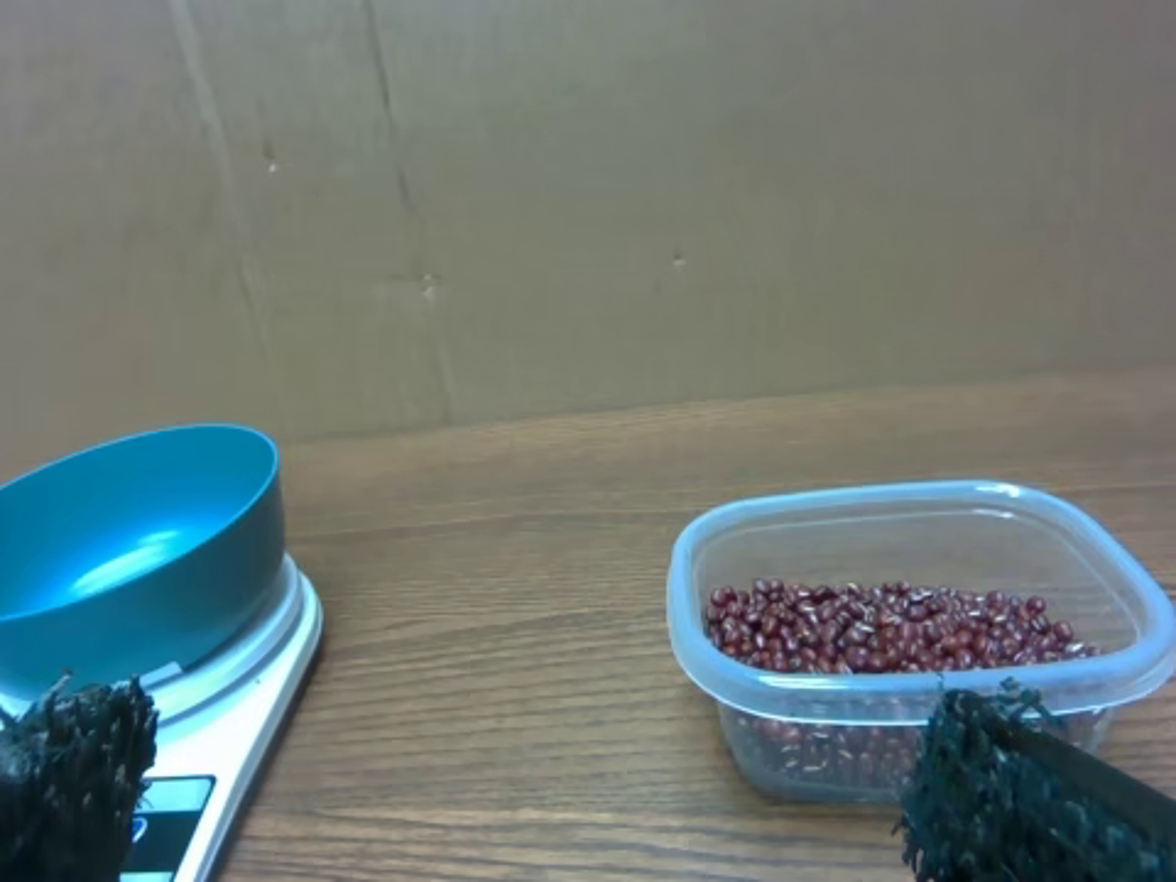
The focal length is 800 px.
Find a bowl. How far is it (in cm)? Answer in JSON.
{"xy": [971, 537], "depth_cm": 32.7}
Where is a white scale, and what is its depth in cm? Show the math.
Pixel: (224, 699)
Edges: (149, 693), (267, 747)
Span in the image = √((267 - 149)² + (747 - 693)²) = 130 px
Real span ≈ 5.7 cm
Depth = focal length · real span / span in the image = 800 · 5.7 / 130 = 35.1 cm
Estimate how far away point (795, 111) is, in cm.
53.0
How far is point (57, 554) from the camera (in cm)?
42.0
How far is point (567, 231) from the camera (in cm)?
58.2
